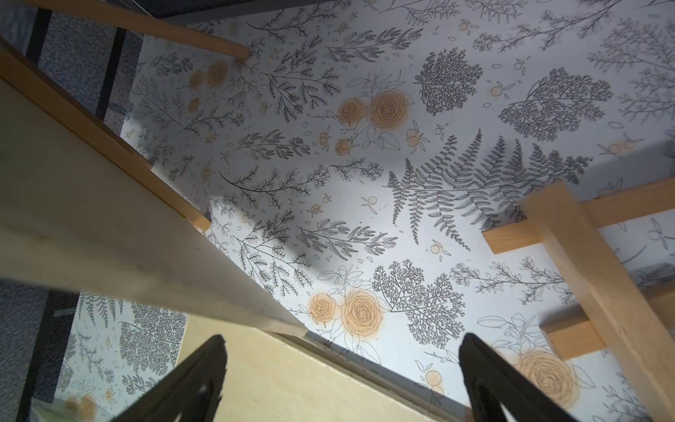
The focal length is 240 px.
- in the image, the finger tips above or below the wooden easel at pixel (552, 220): Below.
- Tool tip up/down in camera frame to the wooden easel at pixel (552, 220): Up.
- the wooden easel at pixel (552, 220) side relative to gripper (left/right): Right.
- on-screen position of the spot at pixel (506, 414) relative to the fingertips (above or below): Below.
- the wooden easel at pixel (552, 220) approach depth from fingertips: 7 centimetres.
